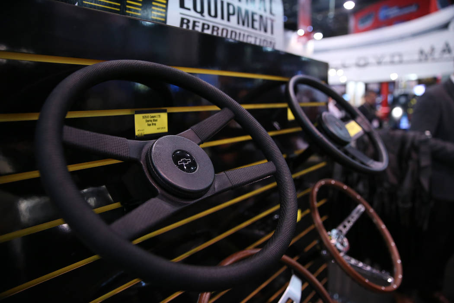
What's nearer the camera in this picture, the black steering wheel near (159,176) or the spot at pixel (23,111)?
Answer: the black steering wheel near (159,176)
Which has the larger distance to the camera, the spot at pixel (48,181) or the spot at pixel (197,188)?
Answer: The spot at pixel (197,188), by depth.
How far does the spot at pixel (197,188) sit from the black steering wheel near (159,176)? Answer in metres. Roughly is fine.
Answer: 0.05 metres
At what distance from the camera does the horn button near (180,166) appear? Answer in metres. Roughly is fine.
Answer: 0.43 metres or so.
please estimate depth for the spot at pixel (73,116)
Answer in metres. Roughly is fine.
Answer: 0.51 metres from the camera.
